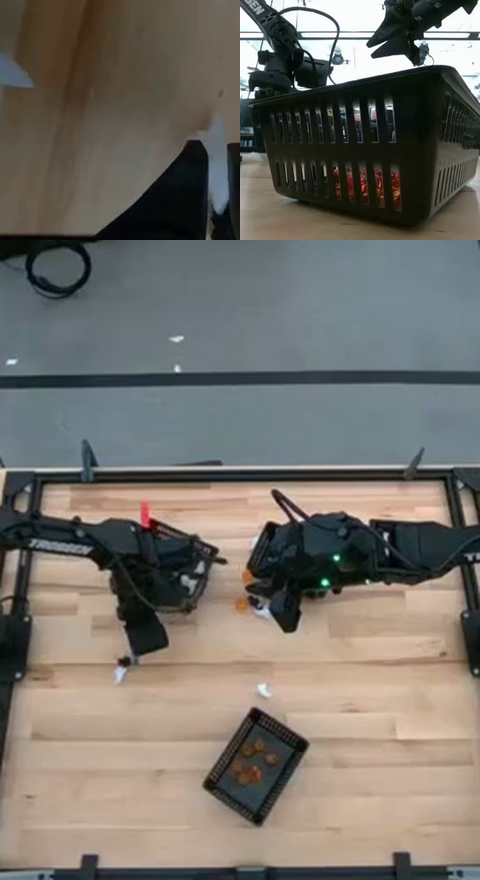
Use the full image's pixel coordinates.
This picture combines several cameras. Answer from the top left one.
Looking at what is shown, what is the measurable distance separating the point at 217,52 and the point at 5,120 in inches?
2.51

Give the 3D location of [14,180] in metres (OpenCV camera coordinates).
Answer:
(-0.030, 0.017, 0.118)

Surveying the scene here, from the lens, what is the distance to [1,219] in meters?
0.124

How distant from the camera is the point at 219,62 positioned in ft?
0.375

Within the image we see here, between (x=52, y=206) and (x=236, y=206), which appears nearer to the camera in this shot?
(x=236, y=206)

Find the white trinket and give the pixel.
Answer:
(215,168)

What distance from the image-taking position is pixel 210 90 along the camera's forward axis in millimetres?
119

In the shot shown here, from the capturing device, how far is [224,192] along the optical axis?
0.140 m

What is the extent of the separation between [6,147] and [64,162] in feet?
0.056

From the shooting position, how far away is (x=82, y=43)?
10.2cm

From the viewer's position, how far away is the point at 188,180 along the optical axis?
0.078 meters

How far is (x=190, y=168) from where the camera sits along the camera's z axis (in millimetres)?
84

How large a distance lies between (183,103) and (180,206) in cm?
5.6

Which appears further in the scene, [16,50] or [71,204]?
[71,204]

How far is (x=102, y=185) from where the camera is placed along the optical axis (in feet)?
0.415

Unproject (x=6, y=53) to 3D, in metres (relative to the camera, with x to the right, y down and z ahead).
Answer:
(-0.028, -0.017, 0.100)
